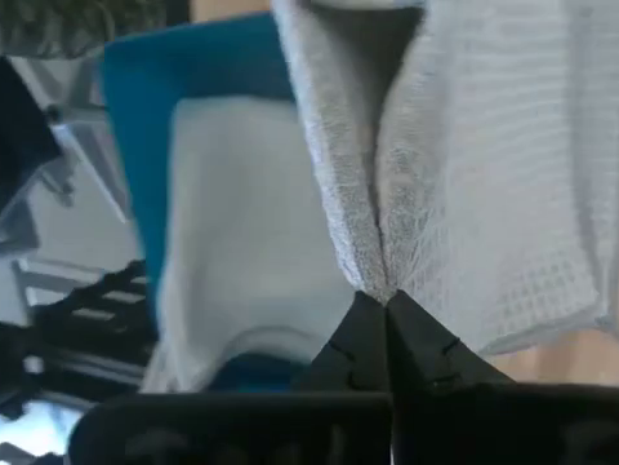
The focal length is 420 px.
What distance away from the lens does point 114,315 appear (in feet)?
1.424

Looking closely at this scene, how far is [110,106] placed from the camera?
240 millimetres

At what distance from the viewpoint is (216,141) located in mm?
261

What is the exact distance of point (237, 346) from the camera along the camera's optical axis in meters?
0.281

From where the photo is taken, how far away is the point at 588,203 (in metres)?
0.217

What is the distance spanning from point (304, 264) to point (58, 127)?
1194 millimetres

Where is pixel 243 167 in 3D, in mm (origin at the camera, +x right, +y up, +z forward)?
(-41, 40, 262)

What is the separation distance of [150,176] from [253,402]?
0.252 metres

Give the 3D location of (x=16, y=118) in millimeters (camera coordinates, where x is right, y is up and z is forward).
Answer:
(-536, 209, 795)

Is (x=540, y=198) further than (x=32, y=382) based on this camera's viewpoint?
No

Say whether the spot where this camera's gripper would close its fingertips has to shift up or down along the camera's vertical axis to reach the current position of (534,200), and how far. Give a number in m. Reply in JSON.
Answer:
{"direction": "up", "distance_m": 0.035}

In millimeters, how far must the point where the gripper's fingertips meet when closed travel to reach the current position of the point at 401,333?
30

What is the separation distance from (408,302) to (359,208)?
0.031 m

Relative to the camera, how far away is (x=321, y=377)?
6.3 centimetres

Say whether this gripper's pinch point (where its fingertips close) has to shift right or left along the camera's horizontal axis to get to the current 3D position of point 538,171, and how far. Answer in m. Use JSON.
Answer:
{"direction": "right", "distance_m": 0.098}

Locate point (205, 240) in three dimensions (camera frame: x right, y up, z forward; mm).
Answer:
(-65, -5, 271)

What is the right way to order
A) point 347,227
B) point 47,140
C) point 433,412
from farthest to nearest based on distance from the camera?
point 47,140 > point 347,227 > point 433,412

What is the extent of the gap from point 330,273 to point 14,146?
0.776 metres

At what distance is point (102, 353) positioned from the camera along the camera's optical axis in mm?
398

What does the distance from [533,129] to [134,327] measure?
0.385 metres

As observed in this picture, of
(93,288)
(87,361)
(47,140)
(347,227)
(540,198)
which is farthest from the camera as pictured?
(47,140)

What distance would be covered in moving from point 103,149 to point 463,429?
142.4 cm

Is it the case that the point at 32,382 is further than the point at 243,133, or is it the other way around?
the point at 32,382

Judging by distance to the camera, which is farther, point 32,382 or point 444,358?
point 32,382

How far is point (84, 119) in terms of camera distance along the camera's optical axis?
3.894ft

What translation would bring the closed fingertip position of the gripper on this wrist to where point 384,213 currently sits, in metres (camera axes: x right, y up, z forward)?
(0.004, 0.024, 0.007)

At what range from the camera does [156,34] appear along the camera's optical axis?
0.226 meters
